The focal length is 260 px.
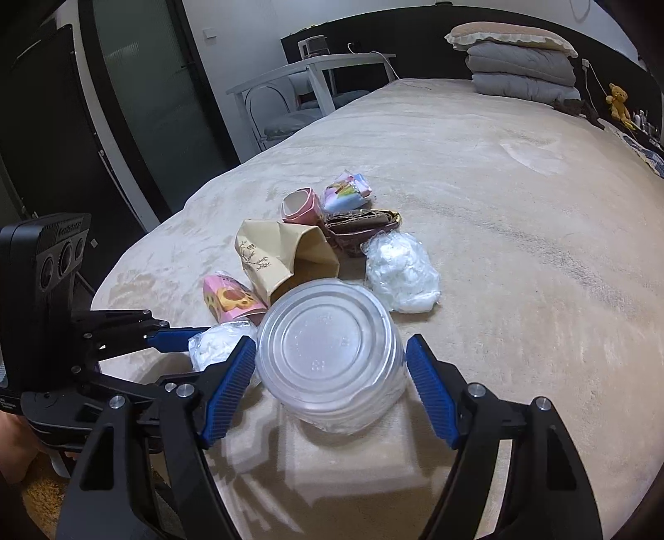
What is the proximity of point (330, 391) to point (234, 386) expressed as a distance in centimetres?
3.7

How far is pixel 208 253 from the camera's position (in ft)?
0.94

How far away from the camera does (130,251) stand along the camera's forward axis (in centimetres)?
36.5

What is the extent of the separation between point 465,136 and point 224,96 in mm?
1616

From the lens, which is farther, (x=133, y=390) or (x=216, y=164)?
(x=216, y=164)

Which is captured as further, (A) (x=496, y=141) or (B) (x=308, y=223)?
(A) (x=496, y=141)

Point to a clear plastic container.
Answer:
(332, 353)

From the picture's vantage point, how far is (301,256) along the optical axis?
0.19 metres

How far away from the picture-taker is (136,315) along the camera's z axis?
0.16 meters

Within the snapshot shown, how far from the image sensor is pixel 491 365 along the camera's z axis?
0.420 feet

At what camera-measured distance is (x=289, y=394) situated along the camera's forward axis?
9.2 cm

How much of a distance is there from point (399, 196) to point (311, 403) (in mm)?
229

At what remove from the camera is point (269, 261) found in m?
0.19

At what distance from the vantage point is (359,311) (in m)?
0.10

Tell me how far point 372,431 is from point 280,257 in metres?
0.14

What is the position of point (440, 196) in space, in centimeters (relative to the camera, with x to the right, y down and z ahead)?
(11.7, -8.3, 24.1)

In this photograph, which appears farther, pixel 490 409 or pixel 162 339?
pixel 162 339

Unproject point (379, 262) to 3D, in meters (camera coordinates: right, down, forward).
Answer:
(0.033, -0.008, 0.162)
